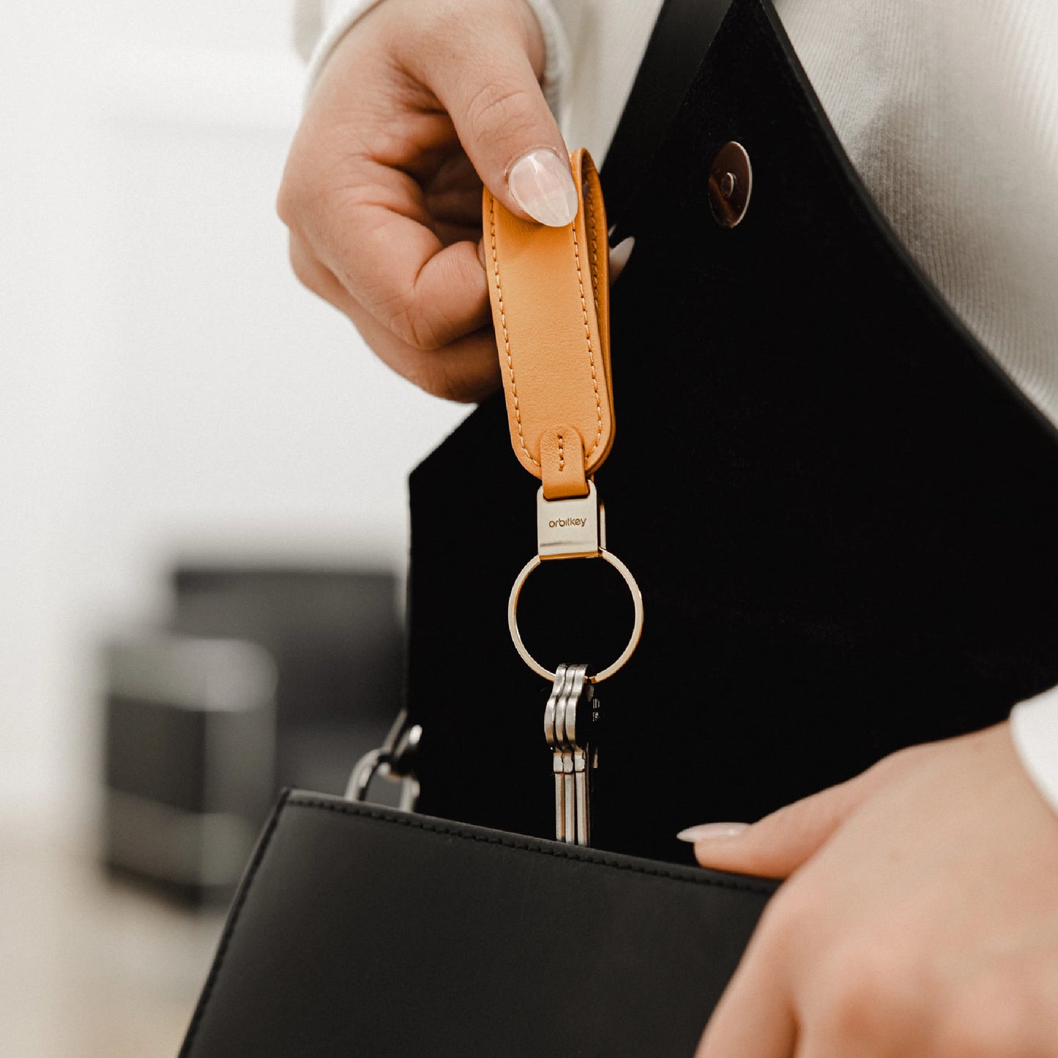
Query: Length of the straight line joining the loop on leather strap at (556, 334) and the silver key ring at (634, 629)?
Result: That's roughly 6.8 centimetres.
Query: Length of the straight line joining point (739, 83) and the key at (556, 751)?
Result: That's roughly 14.5 centimetres.
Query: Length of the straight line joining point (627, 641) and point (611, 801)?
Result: That's roughly 3.7 centimetres.
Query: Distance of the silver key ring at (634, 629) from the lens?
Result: 37.1 centimetres, roughly.
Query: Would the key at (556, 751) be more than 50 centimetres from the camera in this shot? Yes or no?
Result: no
